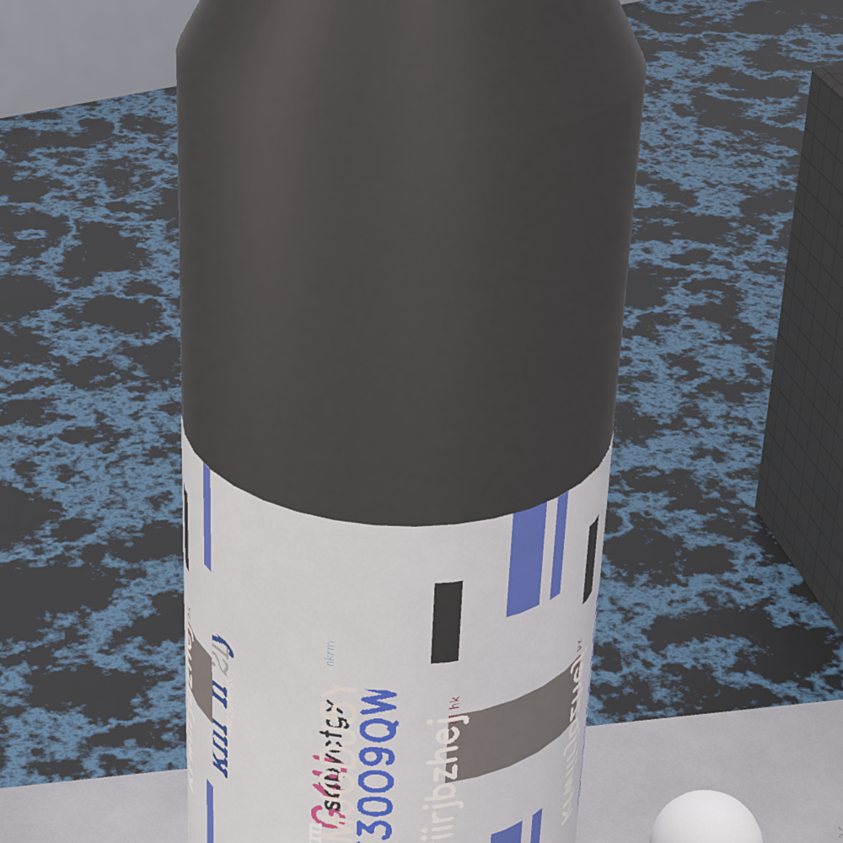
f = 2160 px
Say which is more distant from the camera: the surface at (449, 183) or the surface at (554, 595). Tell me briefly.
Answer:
That would be the surface at (554, 595).
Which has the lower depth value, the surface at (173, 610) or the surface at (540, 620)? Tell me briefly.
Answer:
The closer one is the surface at (540, 620).
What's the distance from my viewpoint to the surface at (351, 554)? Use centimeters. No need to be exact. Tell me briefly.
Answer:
41 cm or so.
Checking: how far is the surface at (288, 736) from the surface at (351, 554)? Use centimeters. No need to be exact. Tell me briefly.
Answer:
Around 5 cm, point to point.
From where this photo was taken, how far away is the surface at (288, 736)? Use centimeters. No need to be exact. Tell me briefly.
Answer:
It's about 43 cm away.
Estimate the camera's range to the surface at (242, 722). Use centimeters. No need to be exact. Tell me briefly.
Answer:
Depth: 44 cm.
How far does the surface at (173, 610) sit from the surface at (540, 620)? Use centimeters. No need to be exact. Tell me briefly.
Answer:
Around 168 cm, point to point.
